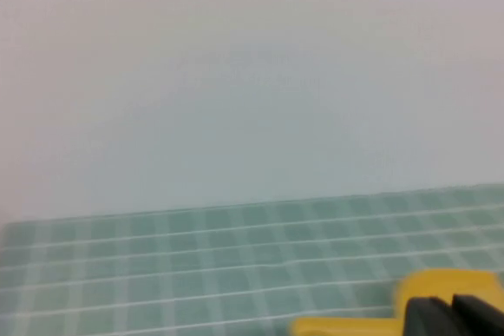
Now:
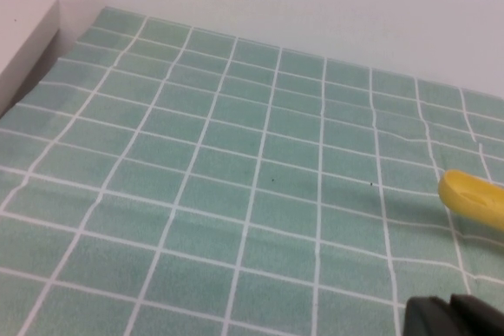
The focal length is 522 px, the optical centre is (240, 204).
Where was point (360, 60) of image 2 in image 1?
[231, 202]
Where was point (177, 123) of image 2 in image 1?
[101, 319]
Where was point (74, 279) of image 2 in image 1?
out of view
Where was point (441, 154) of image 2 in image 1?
[307, 270]
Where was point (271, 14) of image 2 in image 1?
[152, 190]
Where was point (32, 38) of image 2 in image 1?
out of view
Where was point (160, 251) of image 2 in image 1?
out of view
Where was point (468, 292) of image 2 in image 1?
out of view
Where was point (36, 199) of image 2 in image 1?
out of view
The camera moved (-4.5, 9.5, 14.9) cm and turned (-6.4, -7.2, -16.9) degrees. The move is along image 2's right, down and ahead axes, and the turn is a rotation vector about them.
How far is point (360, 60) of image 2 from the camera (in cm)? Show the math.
Same point in image 1: (231, 202)
Lens distortion: small
Without the rotation = (231, 202) rotated by (6.4, 7.2, 16.9) degrees = (306, 151)
Disparity in y = 151 − 60 = 91 px
Pixels from centre = 151 − 204 = -53 px
Depth = (focal length × move down − pixels from centre × move ahead) ÷ disparity = (522 × 9.5 − (-53) × 14.9) ÷ 91 = (4959 − (-789.7)) ÷ 91 = 5748.7 ÷ 91 = 63.2 cm
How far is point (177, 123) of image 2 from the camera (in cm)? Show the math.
Same point in image 1: (101, 319)
Lens distortion: small
Without the rotation = (101, 319) rotated by (6.4, 7.2, 16.9) degrees = (152, 224)
Disparity in y = 224 − 123 = 101 px
Pixels from centre = 224 − 204 = 20 px
Depth = (focal length × move down − pixels from centre × move ahead) ÷ disparity = (522 × 9.5 − 20 × 14.9) ÷ 101 = (4959 − 298) ÷ 101 = 4661 ÷ 101 = 46.1 cm
